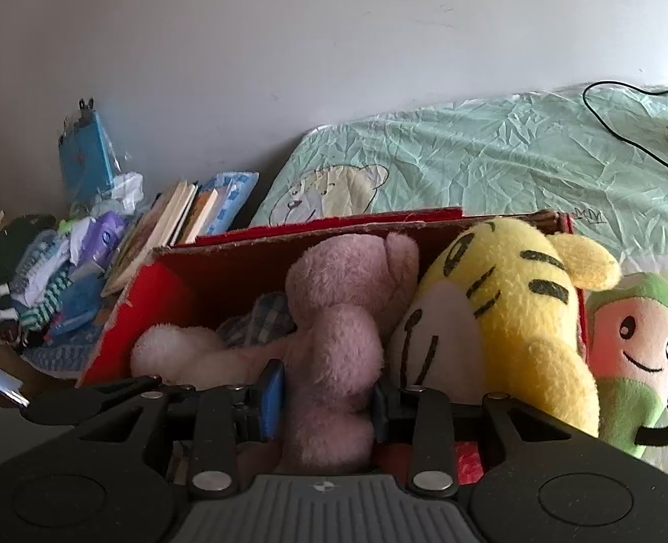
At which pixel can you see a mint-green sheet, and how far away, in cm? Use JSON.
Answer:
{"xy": [502, 154], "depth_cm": 39.1}

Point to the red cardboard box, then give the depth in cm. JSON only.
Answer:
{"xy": [325, 222], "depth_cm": 21.6}

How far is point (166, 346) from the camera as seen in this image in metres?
0.231

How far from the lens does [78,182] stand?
0.747 meters

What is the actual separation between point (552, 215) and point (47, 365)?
2.608 feet

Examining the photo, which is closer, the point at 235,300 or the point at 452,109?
the point at 235,300

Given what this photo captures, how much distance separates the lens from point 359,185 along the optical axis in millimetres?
456

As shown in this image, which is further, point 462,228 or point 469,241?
point 462,228

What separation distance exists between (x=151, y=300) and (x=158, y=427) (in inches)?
9.35

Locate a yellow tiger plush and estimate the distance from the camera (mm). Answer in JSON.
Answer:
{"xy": [512, 316], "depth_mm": 107}

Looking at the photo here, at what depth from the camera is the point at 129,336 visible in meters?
0.261

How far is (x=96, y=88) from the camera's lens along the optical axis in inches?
24.84

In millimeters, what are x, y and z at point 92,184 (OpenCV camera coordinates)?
(-555, -204, 725)

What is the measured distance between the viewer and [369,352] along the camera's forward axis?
0.130 meters

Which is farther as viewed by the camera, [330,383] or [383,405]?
[330,383]

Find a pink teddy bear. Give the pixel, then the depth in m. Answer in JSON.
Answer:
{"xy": [340, 336], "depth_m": 0.129}

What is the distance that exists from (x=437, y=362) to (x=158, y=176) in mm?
854

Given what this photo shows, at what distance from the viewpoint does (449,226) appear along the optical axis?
18.0cm

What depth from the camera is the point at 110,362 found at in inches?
9.56

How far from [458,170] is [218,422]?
0.399 meters

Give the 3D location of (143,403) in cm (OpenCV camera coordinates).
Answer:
(-4.7, 3.2, 8.0)
